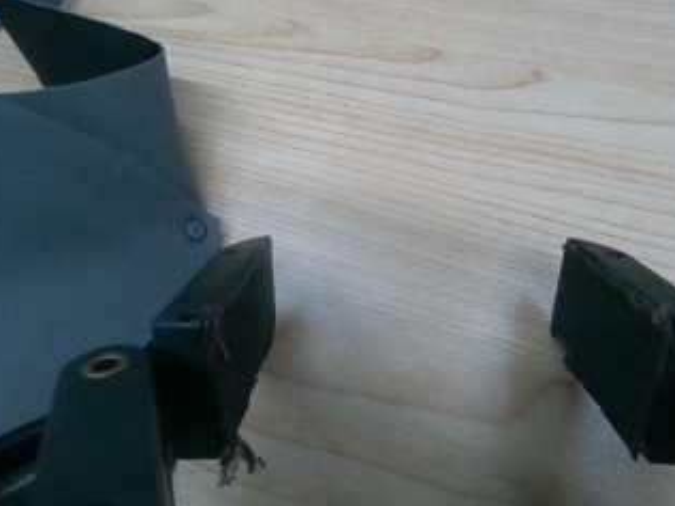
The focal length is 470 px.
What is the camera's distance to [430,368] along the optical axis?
4.00 inches

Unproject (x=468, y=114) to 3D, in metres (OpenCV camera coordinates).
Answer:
(0.040, -0.042, 0.137)

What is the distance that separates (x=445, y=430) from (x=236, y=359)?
4.8cm

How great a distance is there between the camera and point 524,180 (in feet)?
0.407

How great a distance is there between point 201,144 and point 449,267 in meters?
0.079

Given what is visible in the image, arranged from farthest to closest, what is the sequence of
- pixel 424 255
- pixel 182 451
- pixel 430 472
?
pixel 424 255 > pixel 430 472 > pixel 182 451

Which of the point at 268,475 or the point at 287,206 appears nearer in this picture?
the point at 268,475

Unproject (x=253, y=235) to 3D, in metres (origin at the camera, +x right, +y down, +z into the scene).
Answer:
(-0.021, -0.004, 0.121)

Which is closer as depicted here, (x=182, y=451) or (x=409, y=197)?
(x=182, y=451)

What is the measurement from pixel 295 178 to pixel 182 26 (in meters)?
0.080

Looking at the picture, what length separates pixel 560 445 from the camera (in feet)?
0.302

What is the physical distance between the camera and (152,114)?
110 millimetres

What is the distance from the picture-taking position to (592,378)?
0.077 m

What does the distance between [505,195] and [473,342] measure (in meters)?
0.043

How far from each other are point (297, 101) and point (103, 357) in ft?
0.330

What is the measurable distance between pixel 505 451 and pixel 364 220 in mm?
63

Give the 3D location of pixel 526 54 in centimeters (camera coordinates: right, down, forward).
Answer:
(6.2, -6.5, 14.8)

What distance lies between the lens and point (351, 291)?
4.40 inches

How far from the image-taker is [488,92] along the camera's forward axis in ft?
0.461

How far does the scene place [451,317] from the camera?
107 millimetres

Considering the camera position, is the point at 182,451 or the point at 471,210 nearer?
the point at 182,451

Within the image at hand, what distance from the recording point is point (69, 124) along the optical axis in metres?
0.094

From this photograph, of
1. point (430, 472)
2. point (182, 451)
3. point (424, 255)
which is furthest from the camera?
point (424, 255)
